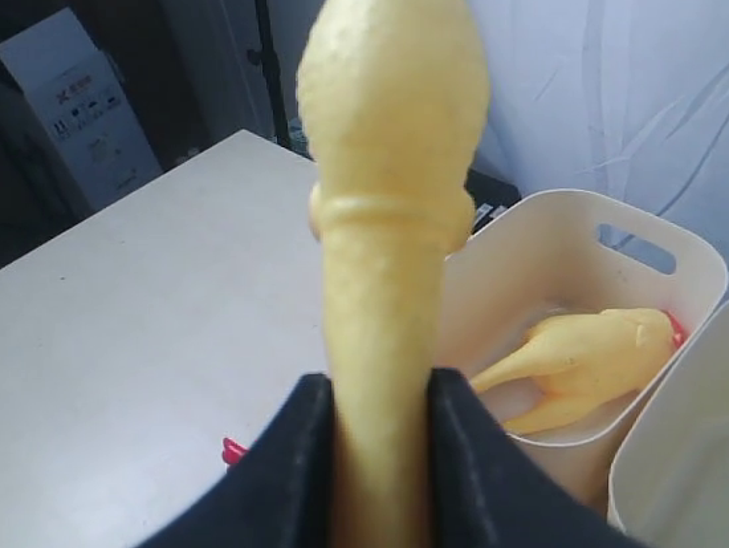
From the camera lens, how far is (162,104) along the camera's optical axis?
1.796 meters

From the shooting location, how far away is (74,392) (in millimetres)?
673

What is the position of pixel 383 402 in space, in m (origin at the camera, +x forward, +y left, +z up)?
(0.101, -0.003, -0.020)

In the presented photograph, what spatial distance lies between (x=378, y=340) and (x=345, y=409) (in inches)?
0.48

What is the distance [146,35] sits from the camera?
5.548ft

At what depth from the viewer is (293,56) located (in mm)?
1328

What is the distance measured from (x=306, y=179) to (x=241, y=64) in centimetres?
81.9

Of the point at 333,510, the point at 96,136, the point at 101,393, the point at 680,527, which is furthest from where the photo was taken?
the point at 96,136

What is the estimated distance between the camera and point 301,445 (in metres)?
0.086

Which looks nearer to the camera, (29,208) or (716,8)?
(716,8)

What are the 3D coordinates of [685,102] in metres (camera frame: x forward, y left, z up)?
(0.645, -0.322, 0.171)

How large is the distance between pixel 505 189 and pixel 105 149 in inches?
41.15

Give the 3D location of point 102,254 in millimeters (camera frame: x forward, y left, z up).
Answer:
(829, 327, 25)

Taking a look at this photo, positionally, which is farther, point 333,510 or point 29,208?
point 29,208

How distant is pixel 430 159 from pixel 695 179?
678mm

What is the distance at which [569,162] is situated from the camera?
0.811 metres

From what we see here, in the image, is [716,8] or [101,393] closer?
[716,8]

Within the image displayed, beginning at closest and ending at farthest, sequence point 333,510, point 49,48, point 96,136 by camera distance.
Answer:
point 333,510 < point 49,48 < point 96,136

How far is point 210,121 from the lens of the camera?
191.0cm

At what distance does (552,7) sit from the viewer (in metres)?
0.698

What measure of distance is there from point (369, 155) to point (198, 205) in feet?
2.652

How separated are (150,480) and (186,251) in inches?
12.16

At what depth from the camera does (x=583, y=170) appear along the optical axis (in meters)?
0.800
